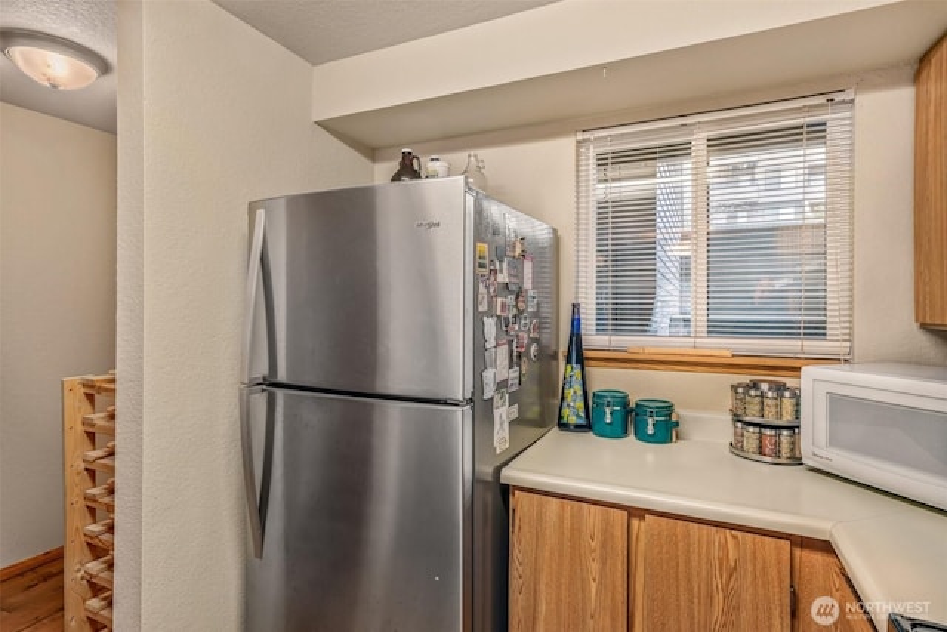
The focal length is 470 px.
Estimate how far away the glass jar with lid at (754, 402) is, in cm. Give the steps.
Opposite edges: (754, 386), (754, 417)
Real size ≈ 9.6 cm
Size in pixels = 417 - 386 = 31 px
Depth = focal length * real size / size in pixels = 470 * 9.6 / 31 = 145.5 cm
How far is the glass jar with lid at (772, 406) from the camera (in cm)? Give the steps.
Opposite edges: (771, 388), (771, 420)
Real size ≈ 9.7 cm
Size in pixels = 420 - 388 = 32 px
Depth = focal length * real size / size in pixels = 470 * 9.7 / 32 = 142.5 cm
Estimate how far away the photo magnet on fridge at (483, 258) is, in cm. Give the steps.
Opposite edges: (482, 242), (482, 275)
Real size ≈ 8.7 cm
Size in pixels = 275 - 242 = 33 px
Depth = focal length * real size / size in pixels = 470 * 8.7 / 33 = 123.9 cm
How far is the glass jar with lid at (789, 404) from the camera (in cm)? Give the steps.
Opposite edges: (790, 386), (789, 421)
Real size ≈ 10.5 cm
Size in pixels = sqrt((790 - 789)^2 + (421 - 386)^2) = 35 px
Depth = focal length * real size / size in pixels = 470 * 10.5 / 35 = 141.0 cm
